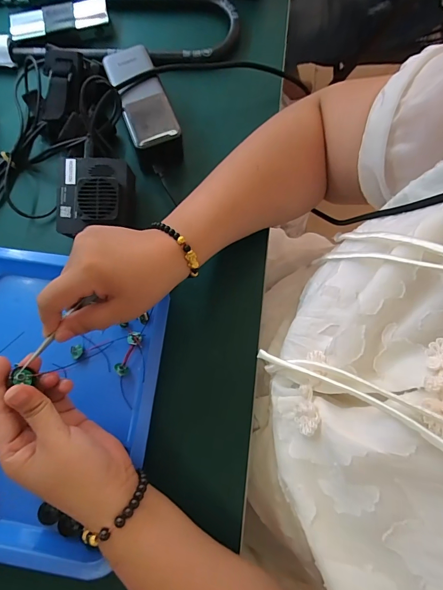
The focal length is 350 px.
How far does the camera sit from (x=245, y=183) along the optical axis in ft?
1.082

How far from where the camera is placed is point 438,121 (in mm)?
265

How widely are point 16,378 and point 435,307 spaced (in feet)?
0.965

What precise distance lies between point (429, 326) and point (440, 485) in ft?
0.295

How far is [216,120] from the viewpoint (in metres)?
0.451

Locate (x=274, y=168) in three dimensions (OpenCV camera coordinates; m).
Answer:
(0.045, -0.117, 0.337)

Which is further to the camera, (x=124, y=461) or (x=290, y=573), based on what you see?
(x=290, y=573)

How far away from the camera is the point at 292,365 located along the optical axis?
275 mm

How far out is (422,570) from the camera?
0.206 m

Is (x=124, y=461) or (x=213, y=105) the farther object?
(x=213, y=105)

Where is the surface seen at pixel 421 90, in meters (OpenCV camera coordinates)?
(0.140, -0.146, 0.274)

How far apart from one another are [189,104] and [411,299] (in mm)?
339

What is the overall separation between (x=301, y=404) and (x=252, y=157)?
0.226m

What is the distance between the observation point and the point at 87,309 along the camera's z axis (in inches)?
10.69

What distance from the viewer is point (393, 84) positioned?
298 millimetres

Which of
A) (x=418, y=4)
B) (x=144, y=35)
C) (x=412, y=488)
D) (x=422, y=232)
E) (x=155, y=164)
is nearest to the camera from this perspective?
(x=412, y=488)

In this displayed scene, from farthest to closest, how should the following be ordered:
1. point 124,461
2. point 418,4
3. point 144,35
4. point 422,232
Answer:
point 418,4
point 144,35
point 124,461
point 422,232

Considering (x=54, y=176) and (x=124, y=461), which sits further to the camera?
(x=54, y=176)

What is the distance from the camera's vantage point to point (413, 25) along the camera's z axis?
837mm

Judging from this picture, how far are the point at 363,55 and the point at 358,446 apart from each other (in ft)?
3.078

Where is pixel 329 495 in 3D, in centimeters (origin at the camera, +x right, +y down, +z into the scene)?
(7.1, 13.7, 24.6)

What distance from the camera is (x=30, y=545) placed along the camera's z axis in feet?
0.962

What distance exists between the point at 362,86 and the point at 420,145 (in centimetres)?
12.1
